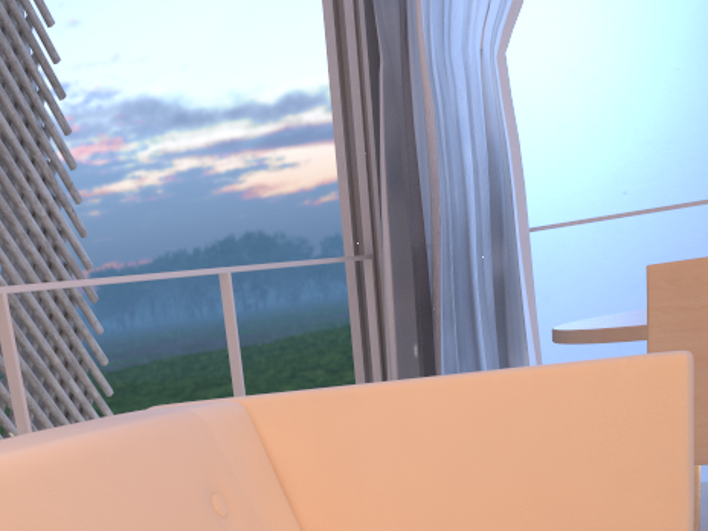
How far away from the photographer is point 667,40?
8.69 meters

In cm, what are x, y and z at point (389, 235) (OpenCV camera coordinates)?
(6, -4, 253)

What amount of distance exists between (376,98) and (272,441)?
5.15 ft

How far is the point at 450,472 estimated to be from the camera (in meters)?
1.11

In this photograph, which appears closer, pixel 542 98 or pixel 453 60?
pixel 453 60

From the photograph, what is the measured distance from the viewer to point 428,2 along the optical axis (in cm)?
265

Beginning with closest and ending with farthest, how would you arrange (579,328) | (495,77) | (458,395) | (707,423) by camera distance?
(458,395) → (707,423) → (579,328) → (495,77)

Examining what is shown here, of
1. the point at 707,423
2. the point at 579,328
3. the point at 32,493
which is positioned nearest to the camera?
the point at 32,493

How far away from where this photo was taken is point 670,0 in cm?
868

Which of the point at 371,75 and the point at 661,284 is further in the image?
the point at 371,75

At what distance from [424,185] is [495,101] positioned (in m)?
0.19

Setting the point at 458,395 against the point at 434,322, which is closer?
the point at 458,395

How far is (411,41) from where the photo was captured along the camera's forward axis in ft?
8.67

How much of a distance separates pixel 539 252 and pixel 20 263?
494cm

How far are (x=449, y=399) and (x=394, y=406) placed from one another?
5 cm

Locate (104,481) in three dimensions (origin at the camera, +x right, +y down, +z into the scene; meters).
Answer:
(-0.18, 0.14, 0.95)

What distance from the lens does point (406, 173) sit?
256 centimetres

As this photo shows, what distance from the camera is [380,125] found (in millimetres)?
2551

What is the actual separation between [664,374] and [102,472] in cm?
43

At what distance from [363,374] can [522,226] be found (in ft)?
1.29

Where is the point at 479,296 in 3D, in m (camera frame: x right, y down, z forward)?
(0.24, 0.06, 2.60)

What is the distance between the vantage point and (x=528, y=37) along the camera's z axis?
9008 mm

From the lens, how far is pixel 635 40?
8.76 m
